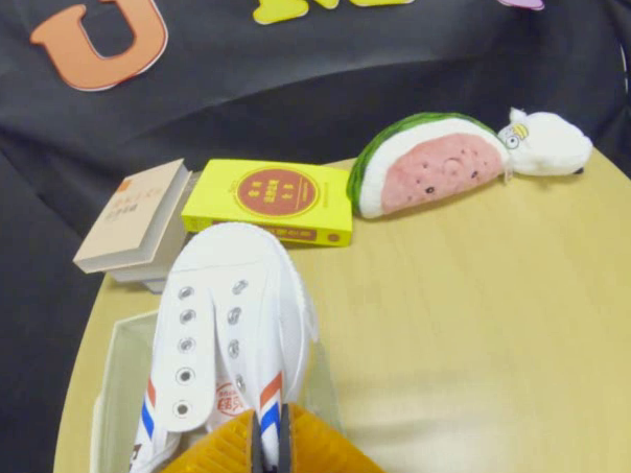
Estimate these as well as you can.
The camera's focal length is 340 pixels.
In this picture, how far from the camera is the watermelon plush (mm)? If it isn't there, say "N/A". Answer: About 487 millimetres.
